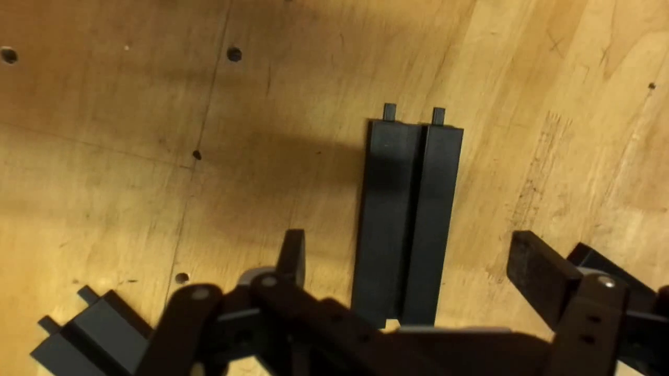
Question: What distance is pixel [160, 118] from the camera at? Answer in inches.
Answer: 9.8 inches

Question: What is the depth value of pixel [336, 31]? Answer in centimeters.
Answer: 25.0 centimeters

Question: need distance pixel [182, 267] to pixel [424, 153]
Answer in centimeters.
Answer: 18.9 centimeters

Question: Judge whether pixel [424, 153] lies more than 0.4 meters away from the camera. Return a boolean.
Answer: False

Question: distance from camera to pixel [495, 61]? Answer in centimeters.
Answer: 26.8 centimeters

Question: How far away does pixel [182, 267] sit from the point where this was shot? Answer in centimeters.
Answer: 27.3 centimeters

